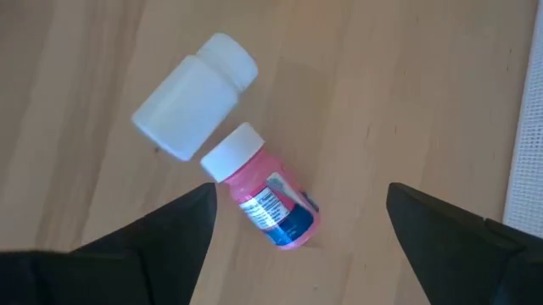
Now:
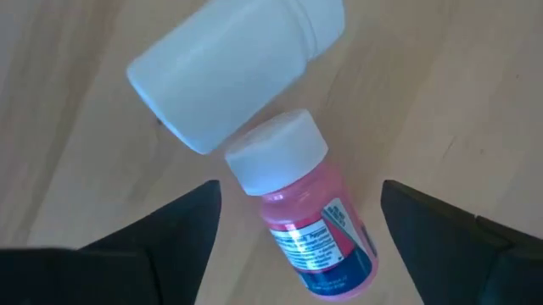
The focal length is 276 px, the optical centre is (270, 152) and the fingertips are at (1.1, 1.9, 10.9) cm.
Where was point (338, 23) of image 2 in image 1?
[251, 67]
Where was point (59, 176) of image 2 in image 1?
[97, 194]
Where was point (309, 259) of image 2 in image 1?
[267, 218]
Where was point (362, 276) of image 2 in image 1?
[308, 224]
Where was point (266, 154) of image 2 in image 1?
[222, 151]
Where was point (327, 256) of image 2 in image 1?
[277, 212]
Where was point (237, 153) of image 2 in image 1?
[207, 156]
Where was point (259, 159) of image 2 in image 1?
[219, 155]
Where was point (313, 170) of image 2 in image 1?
[255, 155]
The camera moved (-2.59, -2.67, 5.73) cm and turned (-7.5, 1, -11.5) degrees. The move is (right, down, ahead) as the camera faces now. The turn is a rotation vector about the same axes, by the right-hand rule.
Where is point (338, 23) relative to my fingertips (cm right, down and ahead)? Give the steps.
In image 1: (251, 67)
Lens distortion: small
With the camera's turn undone = (251, 67) rotated by (7.5, -1, 11.5) degrees = (267, 23)
Disparity in x = 267 - 338 = -71 px
Pixels from centre = 267 - 270 = -3 px
Depth = (focal length × move right - pixels from centre × move ahead) / disparity = (276 × (-2.59) - (-3) × 5.73) / (-71) = (-714.84 - (-17.19)) / (-71) = -697.65 / (-71) = 9.8 cm
Right of the camera = (x - centre x) × depth / focal length = (338 - 270) × 9.8 / 276 = 2.4 cm
Down from the camera = (y - centre y) × depth / focal length = (23 - 152) × 9.8 / 276 = -4.6 cm
From the fingertips = (right, down, depth) - fingertips = (2.4, -4.6, 9.8) - (1.1, 1.9, 10.9) = (1.3, -6.5, -1.1) cm
Between the fingers? no
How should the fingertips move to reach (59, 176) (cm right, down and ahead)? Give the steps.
In image 1: (97, 194)
Lens distortion: small
With the camera's turn undone = (97, 194) rotated by (7.5, -1, 11.5) degrees = (89, 122)
Disparity in y = 122 - 176 = -54 px
Pixels from centre = 122 - 152 = -30 px
Depth = (focal length × move down - pixels from centre × move ahead) / disparity = (276 × (-2.67) - (-30) × 5.73) / (-54) = (-736.92 - (-171.9)) / (-54) = -565.02 / (-54) = 10.5 cm
Right of the camera = (x - centre x) × depth / focal length = (59 - 270) × 10.5 / 276 = -8.0 cm
Down from the camera = (y - centre y) × depth / focal length = (176 - 152) × 10.5 / 276 = 0.9 cm
From the fingertips = (right, down, depth) - fingertips = (-8.0, 0.9, 10.5) - (1.1, 1.9, 10.9) = (-9.1, -1.0, -0.4) cm
Between the fingers? no
